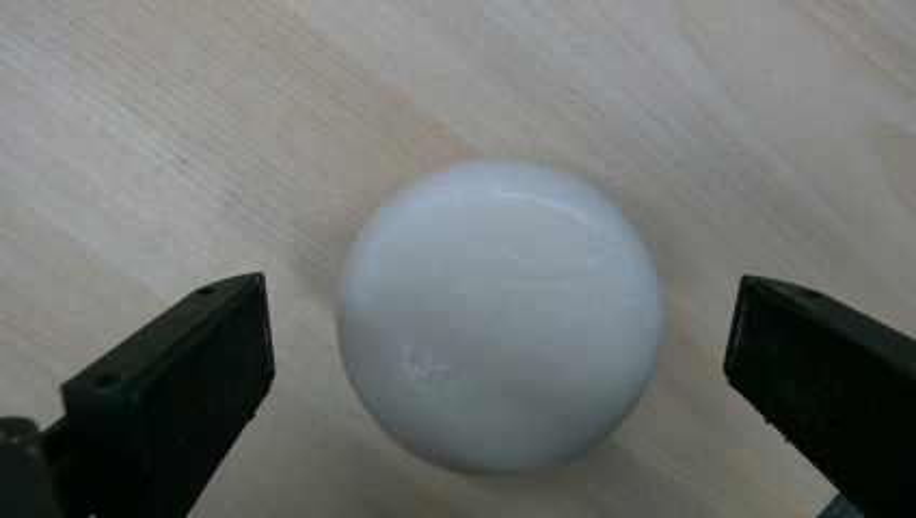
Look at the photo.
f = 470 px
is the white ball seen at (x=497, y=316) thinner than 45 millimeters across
No.
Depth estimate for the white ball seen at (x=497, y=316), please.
The camera is separated from the white ball seen at (x=497, y=316) by 9.5 centimeters.
